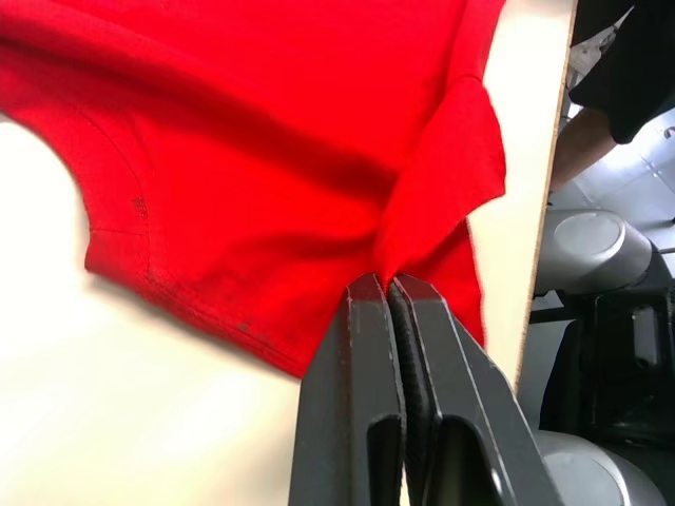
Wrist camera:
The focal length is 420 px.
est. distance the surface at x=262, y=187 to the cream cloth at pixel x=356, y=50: Not in this picture
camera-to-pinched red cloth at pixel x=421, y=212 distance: 10.3 cm
